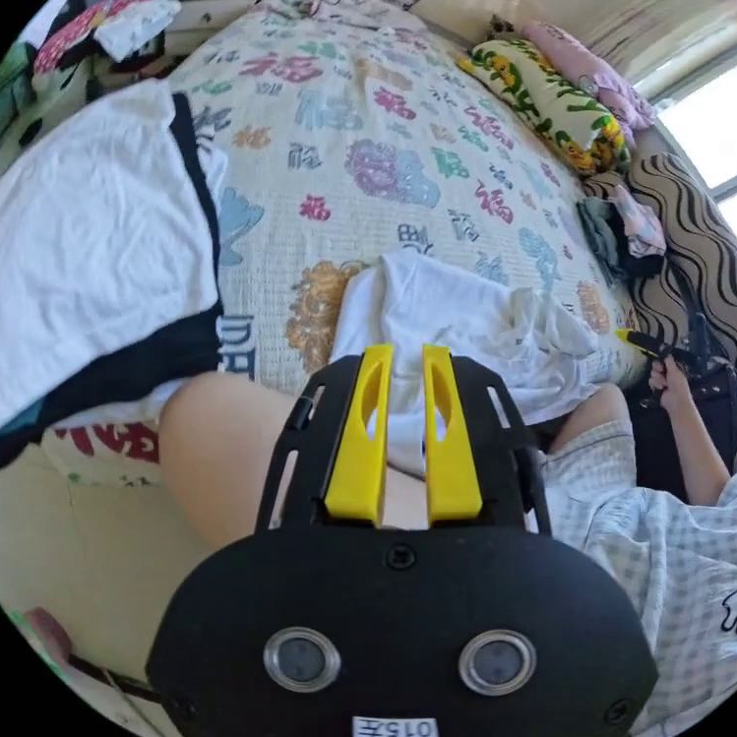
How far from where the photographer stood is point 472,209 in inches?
20.85

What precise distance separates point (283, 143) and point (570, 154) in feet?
4.544

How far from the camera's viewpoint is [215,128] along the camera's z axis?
0.357 m

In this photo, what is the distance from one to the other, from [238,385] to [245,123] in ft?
1.688

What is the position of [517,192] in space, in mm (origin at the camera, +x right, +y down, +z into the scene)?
(423, -514, 619)

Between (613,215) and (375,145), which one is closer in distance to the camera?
(375,145)

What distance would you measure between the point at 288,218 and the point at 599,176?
1.580m

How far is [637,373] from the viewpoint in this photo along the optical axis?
769 millimetres

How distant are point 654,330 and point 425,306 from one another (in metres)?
1.161

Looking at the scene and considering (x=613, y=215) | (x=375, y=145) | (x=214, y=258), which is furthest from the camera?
(x=613, y=215)

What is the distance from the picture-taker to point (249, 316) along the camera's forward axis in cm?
34.8

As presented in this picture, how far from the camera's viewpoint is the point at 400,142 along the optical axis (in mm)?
503

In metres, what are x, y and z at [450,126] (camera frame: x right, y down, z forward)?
(0.217, -0.714, 0.589)

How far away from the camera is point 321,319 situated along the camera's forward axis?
38.0cm

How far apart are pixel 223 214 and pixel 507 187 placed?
722 millimetres

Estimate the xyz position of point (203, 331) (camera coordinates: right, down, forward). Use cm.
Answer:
(-17.6, -3.5, 26.5)

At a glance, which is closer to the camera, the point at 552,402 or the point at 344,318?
the point at 344,318

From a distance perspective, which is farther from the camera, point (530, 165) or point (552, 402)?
point (530, 165)

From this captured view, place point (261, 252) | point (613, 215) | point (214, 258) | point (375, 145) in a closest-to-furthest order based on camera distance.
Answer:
point (214, 258)
point (261, 252)
point (375, 145)
point (613, 215)

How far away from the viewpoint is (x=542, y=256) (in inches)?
23.33

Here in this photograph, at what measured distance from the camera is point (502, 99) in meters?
0.849

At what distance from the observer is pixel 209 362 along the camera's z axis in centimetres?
29.0

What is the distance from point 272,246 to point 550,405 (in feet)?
2.150
